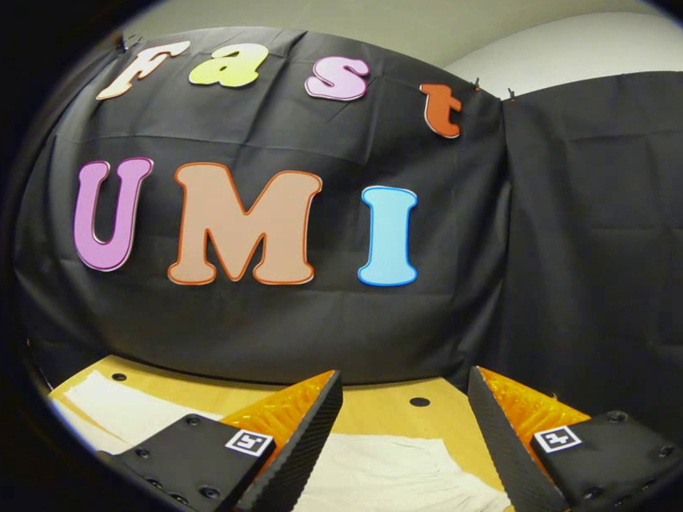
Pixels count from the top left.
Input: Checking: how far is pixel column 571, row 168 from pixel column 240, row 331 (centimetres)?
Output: Around 115.8 cm.
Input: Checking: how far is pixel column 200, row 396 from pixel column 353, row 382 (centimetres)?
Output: Around 44.0 cm.
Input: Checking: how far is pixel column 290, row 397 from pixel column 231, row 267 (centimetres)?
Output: Around 52.7 cm.
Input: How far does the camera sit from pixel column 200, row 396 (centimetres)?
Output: Depth: 52.0 cm.
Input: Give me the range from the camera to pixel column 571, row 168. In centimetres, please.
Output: Pixel column 571, row 168 sits about 61.0 cm away.
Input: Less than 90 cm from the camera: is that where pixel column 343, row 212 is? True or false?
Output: True
